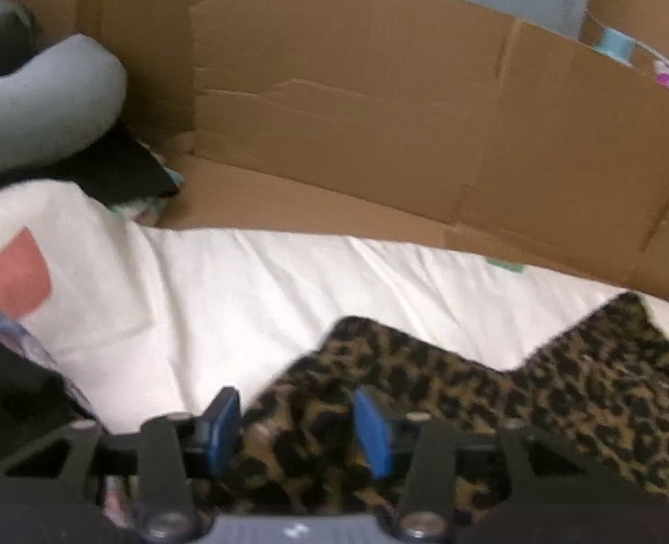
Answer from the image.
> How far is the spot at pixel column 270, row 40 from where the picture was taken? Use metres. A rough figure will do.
Around 0.38 m.
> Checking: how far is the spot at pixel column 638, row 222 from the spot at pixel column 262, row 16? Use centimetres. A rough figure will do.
They're about 44 cm apart.
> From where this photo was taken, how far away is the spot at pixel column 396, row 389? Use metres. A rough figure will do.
Maybe 0.23 m.
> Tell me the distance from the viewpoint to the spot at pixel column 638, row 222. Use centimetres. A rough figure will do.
That's 38 cm.
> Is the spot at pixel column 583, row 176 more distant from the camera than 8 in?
Yes.
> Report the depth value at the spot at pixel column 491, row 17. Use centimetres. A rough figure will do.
That's 33 cm.
